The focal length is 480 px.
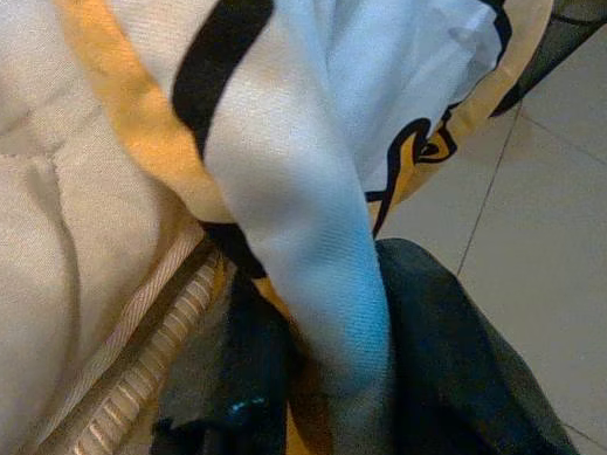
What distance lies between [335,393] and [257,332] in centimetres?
1.5

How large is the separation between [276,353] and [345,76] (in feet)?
0.210

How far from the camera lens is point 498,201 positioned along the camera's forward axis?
2.751 feet

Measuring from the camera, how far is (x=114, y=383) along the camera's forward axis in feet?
0.315

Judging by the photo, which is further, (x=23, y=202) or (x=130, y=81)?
(x=23, y=202)

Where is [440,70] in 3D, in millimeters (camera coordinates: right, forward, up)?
(45, 155, 51)

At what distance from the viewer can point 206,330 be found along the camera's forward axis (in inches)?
2.65

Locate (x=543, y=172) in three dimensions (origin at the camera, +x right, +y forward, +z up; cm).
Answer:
(43.8, 87.8, 10.1)

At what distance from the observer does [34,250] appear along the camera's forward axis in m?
0.079

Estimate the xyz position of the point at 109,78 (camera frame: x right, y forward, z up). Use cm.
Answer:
(-2.6, 6.3, 2.0)

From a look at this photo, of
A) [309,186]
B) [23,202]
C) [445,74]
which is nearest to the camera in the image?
[309,186]

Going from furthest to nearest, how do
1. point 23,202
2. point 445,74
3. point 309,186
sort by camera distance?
point 445,74, point 23,202, point 309,186

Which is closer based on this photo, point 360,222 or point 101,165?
point 360,222

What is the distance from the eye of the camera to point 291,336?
2.78 inches

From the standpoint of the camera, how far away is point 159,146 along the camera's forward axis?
6.4cm

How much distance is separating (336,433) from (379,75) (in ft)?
0.251

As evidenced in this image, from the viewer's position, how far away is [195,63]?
0.190 ft

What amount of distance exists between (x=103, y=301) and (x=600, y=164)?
1.029 meters

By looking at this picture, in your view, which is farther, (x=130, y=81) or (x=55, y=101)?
(x=55, y=101)

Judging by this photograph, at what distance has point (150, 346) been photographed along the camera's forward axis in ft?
0.336

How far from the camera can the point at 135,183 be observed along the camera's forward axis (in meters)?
0.086

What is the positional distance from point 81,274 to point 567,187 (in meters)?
0.953
